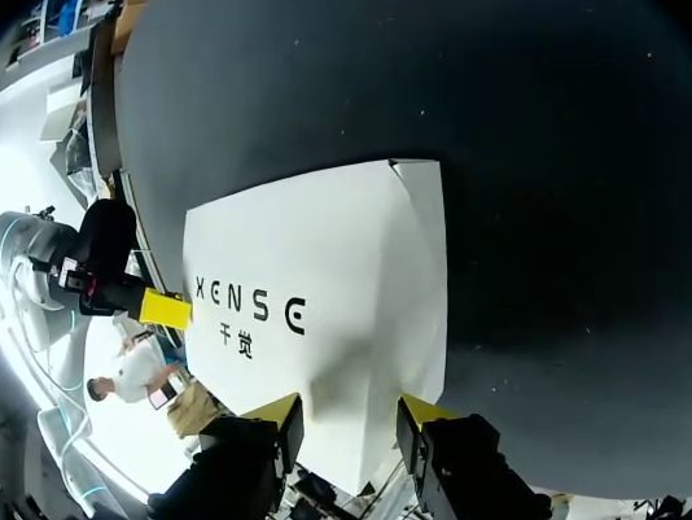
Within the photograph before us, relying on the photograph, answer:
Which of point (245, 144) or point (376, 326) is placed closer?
point (376, 326)

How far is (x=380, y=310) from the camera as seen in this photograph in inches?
3.77

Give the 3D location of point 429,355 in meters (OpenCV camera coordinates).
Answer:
(0.043, 0.048, 0.127)

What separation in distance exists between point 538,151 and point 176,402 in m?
3.042

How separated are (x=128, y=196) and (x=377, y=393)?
1395mm

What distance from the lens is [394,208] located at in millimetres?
97

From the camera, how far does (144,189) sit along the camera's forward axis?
1.436ft

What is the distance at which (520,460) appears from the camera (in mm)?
131

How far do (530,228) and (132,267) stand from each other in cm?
159.0

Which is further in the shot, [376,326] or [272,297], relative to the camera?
[272,297]

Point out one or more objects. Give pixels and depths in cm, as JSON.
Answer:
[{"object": "box", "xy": [325, 284], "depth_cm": 11.1}]

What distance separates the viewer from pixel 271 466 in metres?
0.059

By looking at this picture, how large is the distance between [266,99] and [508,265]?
0.176 m

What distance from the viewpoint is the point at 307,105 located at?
14.2cm

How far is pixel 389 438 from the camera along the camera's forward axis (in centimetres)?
11.4

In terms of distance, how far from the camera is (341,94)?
12.6 centimetres

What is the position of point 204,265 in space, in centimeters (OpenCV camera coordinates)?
(-10.6, 0.2, 18.5)

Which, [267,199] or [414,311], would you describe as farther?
[267,199]
